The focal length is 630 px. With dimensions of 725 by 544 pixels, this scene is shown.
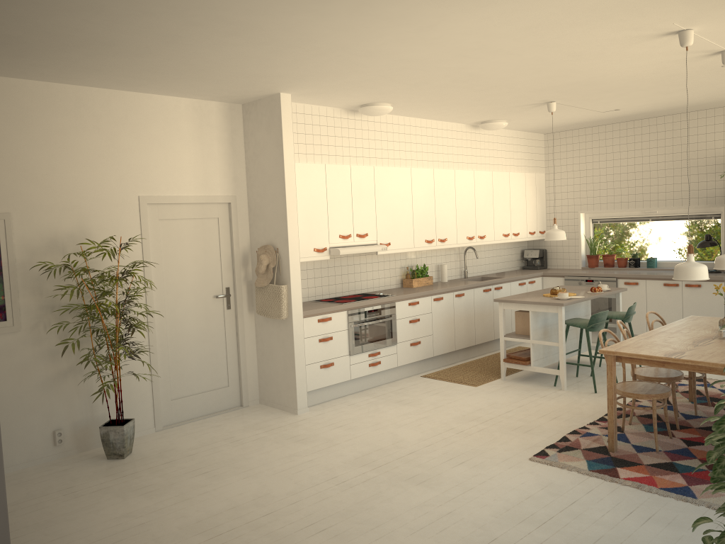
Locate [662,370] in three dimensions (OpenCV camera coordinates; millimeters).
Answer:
(2425, 830, 5078)

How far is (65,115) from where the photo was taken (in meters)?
4.88

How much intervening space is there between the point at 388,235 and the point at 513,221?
8.19 ft

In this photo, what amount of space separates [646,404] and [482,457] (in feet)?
6.23

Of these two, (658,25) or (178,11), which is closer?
(178,11)

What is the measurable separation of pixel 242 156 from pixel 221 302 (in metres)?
1.41

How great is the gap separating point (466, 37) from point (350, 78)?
1.26 meters

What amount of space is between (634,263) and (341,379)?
15.0ft

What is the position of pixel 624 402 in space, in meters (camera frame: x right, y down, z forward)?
(2.00, 1.03, 4.79)

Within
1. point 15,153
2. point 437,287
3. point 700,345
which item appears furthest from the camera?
point 437,287

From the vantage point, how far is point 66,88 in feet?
16.0

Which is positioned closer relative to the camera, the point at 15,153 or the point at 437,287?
the point at 15,153

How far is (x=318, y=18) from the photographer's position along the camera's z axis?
361 centimetres

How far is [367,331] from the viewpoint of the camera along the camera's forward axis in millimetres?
6397

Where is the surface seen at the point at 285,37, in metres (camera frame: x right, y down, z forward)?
(-0.48, -1.45, 3.95)

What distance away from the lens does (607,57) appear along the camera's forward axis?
4848 mm

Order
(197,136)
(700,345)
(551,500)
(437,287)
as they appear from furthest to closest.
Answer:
(437,287)
(197,136)
(700,345)
(551,500)

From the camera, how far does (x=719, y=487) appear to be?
2.22 m

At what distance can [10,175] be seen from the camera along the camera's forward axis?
462 centimetres

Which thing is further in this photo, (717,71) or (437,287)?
(437,287)

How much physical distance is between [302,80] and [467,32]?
62.6 inches

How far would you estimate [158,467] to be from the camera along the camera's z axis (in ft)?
15.1

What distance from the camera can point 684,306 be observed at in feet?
24.4
